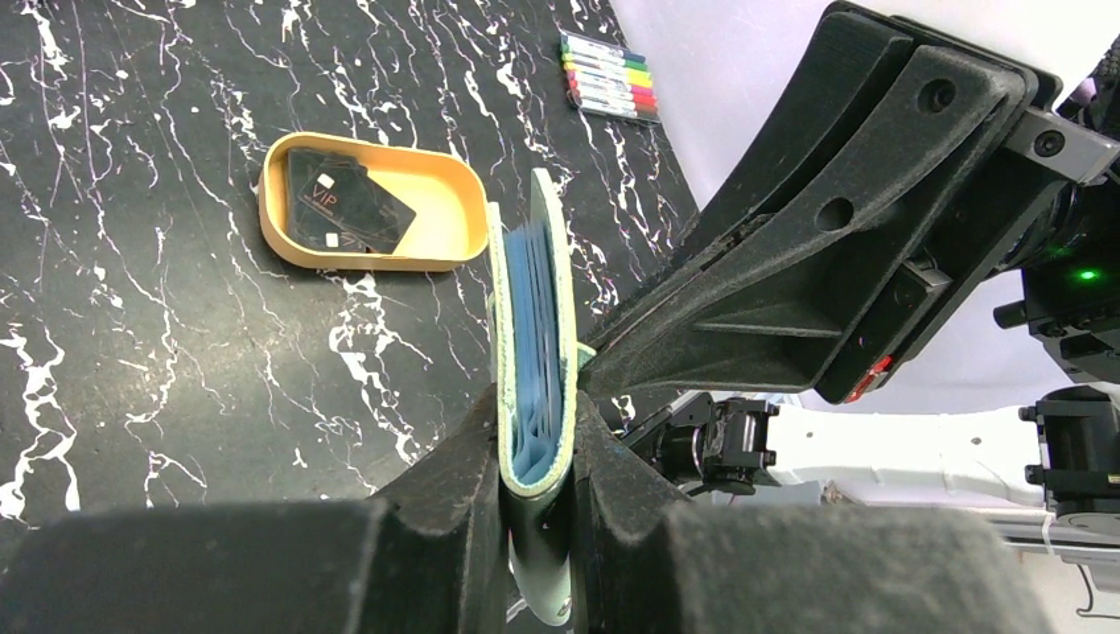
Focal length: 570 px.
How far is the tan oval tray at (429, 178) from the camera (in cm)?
48.9
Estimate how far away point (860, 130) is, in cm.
13.7
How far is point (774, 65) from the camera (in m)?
0.685
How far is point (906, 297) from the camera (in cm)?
15.6
